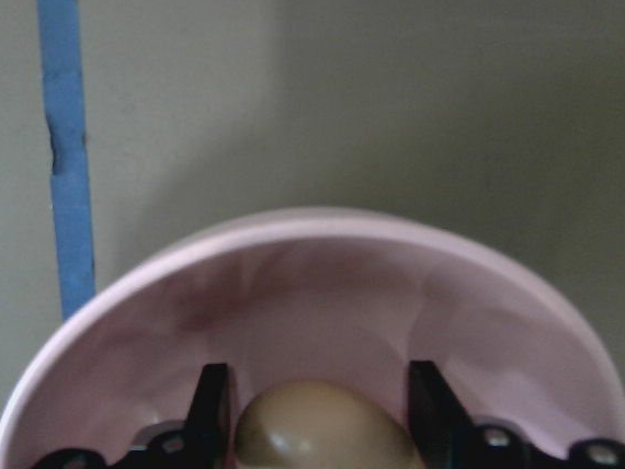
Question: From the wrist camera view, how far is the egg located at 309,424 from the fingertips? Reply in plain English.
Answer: From the fingertips, the distance to the egg located at 309,424 comes to 0.03 m.

